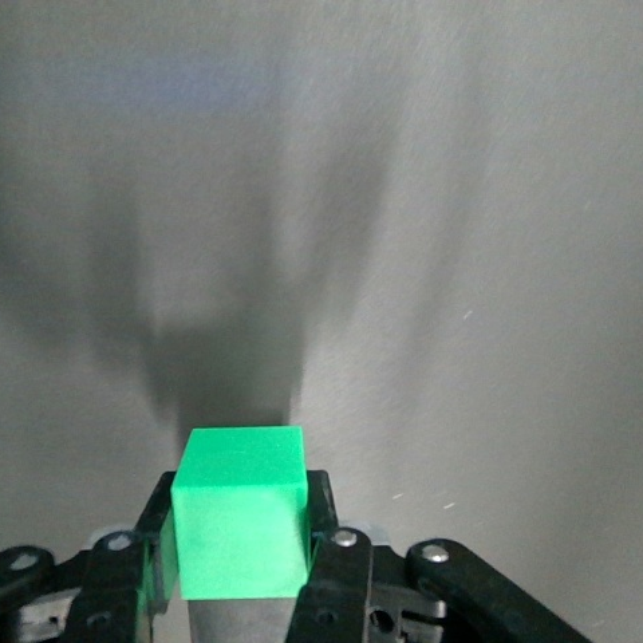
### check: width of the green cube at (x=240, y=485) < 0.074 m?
Yes.

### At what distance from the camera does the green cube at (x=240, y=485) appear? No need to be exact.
0.14 m.

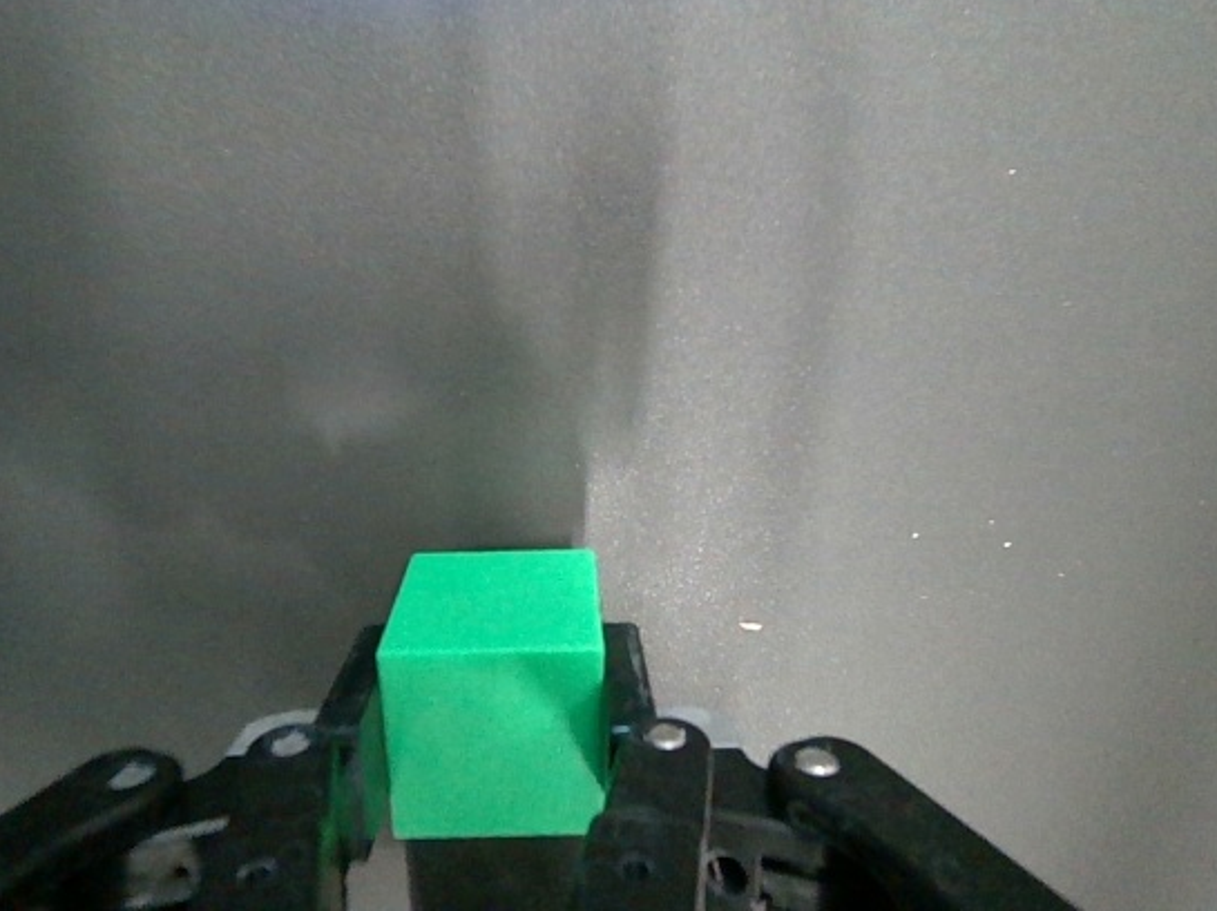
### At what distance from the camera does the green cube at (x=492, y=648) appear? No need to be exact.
0.13 m.

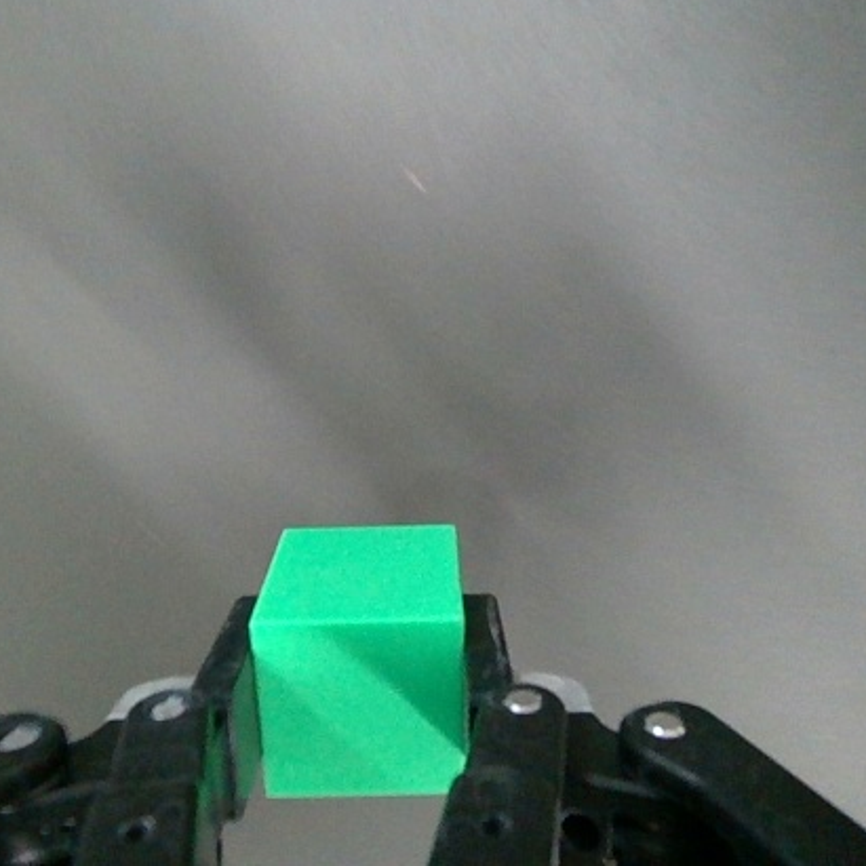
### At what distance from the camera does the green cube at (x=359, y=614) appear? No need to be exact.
0.14 m.

